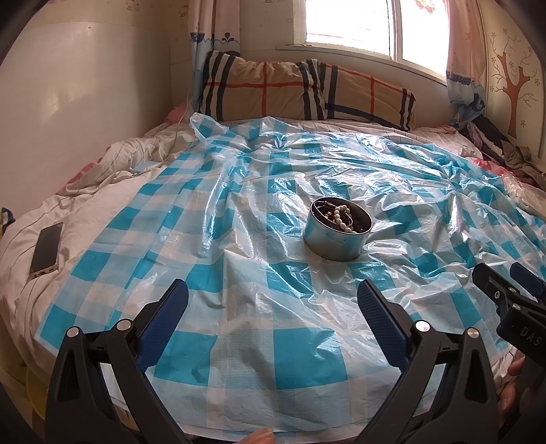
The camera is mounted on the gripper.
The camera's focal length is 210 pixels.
**The spot at (x=345, y=169) and the spot at (x=151, y=219): distance? (Unit: mm) A rough figure will do.**
436 mm

**What's the range from the camera to the spot at (x=175, y=193)? (Unit: mm) A rough figure will do.**
388 mm

**I'd like the distance from the camera to the spot at (x=345, y=169). (Unit: mm) A rough figure will do.**
481 mm

**In this image, which is closer: the spot at (x=245, y=288) or the spot at (x=129, y=253)?**
the spot at (x=245, y=288)

**Please tell me whether the spot at (x=309, y=132) or the spot at (x=151, y=219) is farther from the camera.**
the spot at (x=309, y=132)

